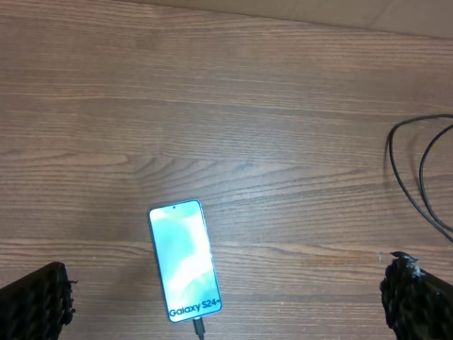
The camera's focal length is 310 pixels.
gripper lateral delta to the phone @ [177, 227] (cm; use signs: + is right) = -5.7
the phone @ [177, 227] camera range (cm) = 43.3
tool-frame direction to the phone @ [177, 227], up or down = down
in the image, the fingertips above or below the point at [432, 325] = above
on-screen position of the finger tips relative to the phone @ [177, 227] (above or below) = below
